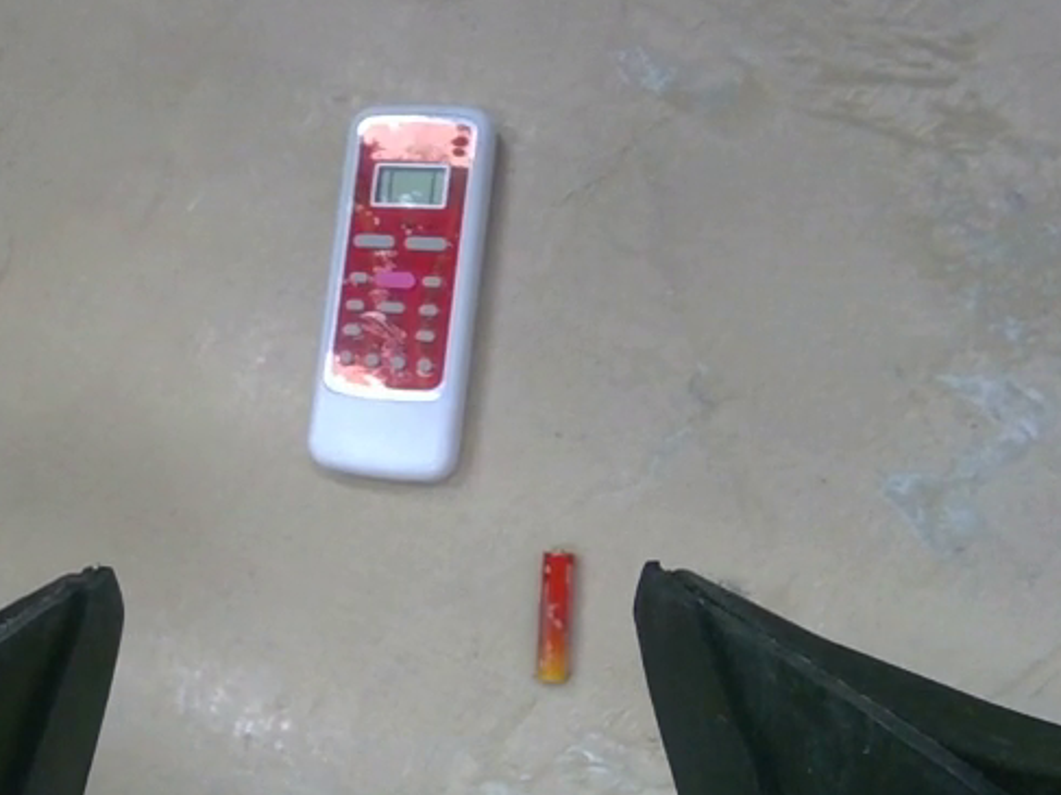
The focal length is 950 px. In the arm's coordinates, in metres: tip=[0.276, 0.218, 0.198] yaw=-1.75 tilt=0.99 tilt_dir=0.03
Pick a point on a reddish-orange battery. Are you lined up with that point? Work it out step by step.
Reddish-orange battery: at (554, 567)
Going straight down, the gripper lands at: (546, 554)
Gap right in the picture: about 0.003 m
Gap up in the picture: about -0.005 m
Picture right, in the arm's axes = (cos(yaw), sin(yaw)) = (cos(-1.75), sin(-1.75)) = (-0.178, -0.984)
Picture up, in the arm's axes = (-sin(yaw), cos(yaw)) = (0.984, -0.178)
Move = gap right * picture right + gap up * picture up = 0.003 * (-0.178, -0.984) + (-0.005) * (0.984, -0.178) = (-0.005, -0.002) m
New position = tip + move = (0.276, 0.218) + (-0.005, -0.002) = (0.271, 0.216) m
Length of the move = sqrt((-0.005)^2 + (-0.002)^2) = 0.005 m
Lined up (within 0.02 m)? 0.005 < 0.02, so yes
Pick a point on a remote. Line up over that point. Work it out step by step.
Remote: at (421, 149)
Going straight down, the gripper lands at: (546, 554)
Gap right in the picture: about -0.039 m
Gap up in the picture: about 0.141 m
Picture right, in the arm's axes = (cos(yaw), sin(yaw)) = (cos(-1.75), sin(-1.75)) = (-0.178, -0.984)
Picture up, in the arm's axes = (-sin(yaw), cos(yaw)) = (0.984, -0.178)
Move = gap right * picture right + gap up * picture up = -0.039 * (-0.178, -0.984) + 0.141 * (0.984, -0.178) = (0.146, 0.013) m
New position = tip + move = (0.276, 0.218) + (0.146, 0.013) = (0.422, 0.231) m
Length of the move = sqrt(0.146^2 + 0.013^2) = 0.147 m
Lined up before the move (within 0.02 m)? 0.147 >= 0.02, so no
